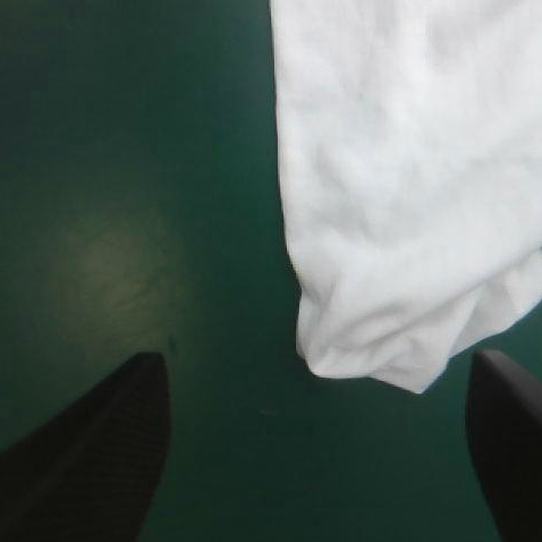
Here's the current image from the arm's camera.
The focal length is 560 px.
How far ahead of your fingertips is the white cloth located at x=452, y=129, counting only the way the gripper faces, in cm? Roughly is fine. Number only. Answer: 11
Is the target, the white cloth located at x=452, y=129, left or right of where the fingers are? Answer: right
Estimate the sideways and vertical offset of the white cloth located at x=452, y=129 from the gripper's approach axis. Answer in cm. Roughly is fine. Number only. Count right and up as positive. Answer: [5, 4]
